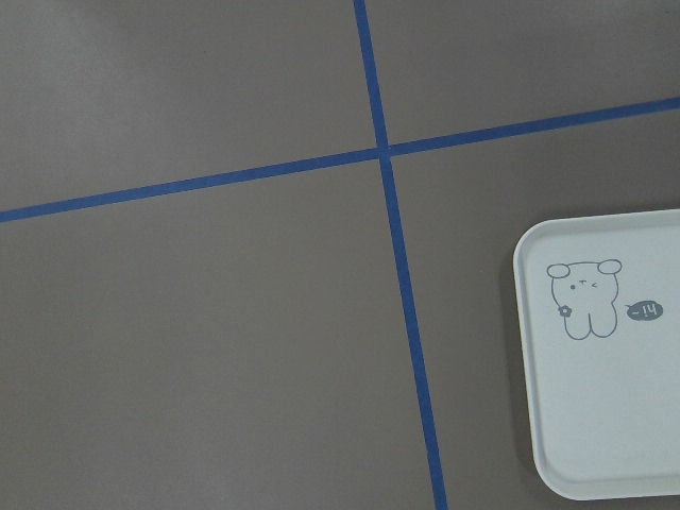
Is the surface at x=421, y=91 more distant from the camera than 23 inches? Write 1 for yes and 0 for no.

0

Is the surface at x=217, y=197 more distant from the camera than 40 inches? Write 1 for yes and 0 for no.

0

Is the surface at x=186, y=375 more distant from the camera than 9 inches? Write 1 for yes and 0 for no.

1

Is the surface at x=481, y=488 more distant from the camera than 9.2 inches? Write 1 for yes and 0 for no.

1

